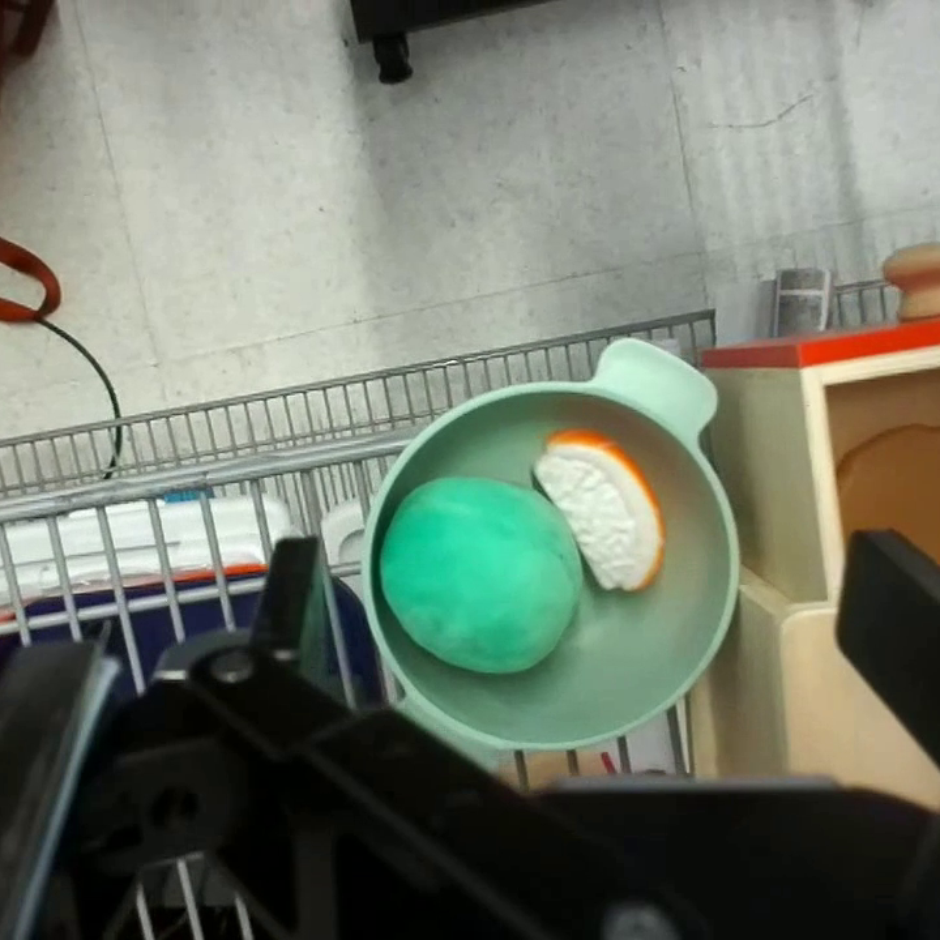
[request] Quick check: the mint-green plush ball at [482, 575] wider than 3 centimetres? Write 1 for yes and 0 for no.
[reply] 1
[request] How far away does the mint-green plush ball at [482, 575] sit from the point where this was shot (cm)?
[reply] Maybe 28.7 centimetres.
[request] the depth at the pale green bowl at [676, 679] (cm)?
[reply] Looks like 30.7 centimetres.
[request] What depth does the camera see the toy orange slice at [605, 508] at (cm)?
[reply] It's about 31.5 centimetres away.
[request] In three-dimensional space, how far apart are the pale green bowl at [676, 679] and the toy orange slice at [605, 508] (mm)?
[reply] It comes to 59 millimetres.
